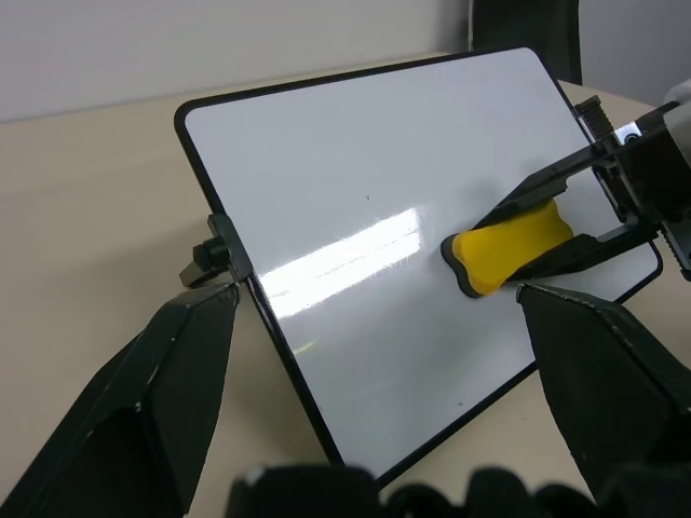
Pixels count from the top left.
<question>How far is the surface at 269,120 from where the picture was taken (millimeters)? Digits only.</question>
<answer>222</answer>
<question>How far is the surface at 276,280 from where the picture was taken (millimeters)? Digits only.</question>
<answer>199</answer>
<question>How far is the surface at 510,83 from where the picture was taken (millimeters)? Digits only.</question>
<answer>304</answer>
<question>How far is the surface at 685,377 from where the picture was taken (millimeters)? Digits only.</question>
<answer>63</answer>
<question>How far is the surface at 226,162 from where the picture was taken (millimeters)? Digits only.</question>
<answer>206</answer>
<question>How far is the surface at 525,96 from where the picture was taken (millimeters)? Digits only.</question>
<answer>305</answer>
